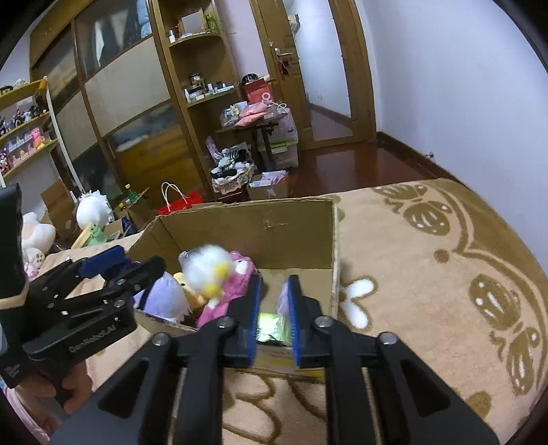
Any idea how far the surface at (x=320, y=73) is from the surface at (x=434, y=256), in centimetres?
185.5 centimetres
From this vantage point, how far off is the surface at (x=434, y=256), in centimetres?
22.0 centimetres
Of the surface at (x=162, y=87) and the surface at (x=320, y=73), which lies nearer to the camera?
the surface at (x=162, y=87)
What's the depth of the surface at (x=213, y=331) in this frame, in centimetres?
6.8 centimetres
